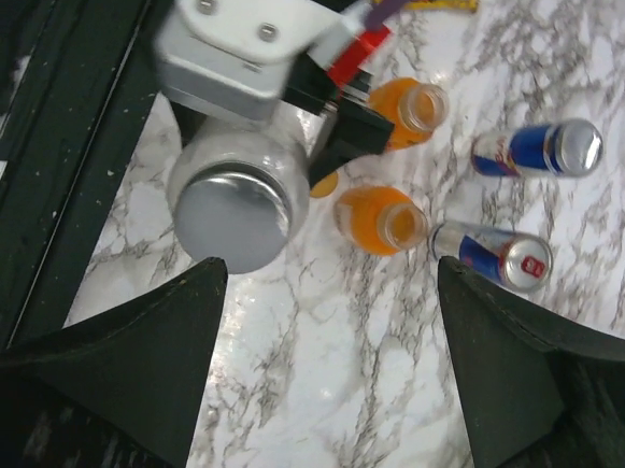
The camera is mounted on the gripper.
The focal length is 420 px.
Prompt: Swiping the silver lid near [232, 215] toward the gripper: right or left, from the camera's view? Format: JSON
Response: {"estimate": "right"}

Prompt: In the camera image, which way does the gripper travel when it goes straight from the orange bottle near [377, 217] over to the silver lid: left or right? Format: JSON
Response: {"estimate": "left"}

